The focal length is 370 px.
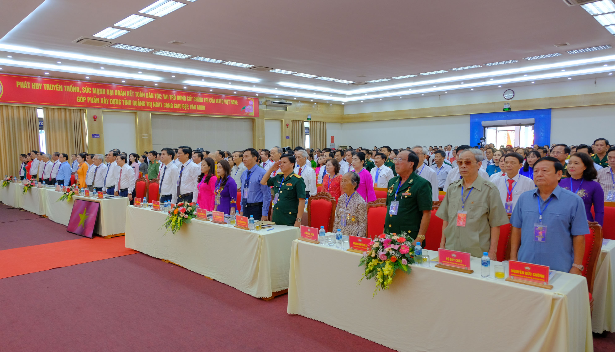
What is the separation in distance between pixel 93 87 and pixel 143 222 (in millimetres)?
8897

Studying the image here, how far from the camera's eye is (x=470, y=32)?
7.82 meters

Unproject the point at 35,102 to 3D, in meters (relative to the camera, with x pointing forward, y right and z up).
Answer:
(11.00, -8.13, 2.20)

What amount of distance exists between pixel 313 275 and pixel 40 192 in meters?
8.23

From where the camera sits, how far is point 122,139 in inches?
509

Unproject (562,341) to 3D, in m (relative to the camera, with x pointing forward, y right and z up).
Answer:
(1.86, 1.29, -0.84)

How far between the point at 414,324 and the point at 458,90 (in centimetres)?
1503

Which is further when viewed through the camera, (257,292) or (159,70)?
(159,70)

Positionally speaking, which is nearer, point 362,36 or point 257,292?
point 257,292

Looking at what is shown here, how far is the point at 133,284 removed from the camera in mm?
4105

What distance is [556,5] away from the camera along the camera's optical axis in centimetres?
632

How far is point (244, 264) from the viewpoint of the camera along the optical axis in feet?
12.2

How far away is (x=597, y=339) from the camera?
2650 millimetres

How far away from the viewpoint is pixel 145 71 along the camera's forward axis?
37.5ft

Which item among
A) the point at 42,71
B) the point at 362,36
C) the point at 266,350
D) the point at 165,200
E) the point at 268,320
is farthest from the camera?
the point at 42,71

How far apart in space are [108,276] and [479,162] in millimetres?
4248

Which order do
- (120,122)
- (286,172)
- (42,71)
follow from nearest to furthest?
1. (286,172)
2. (42,71)
3. (120,122)

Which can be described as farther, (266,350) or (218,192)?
(218,192)

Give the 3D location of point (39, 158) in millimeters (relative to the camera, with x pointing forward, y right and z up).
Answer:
(10586, -7701, 504)

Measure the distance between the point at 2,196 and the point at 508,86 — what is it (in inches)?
705

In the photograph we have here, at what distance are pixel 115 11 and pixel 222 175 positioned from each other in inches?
156

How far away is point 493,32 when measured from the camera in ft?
25.6

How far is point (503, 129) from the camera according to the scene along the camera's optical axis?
15305 mm
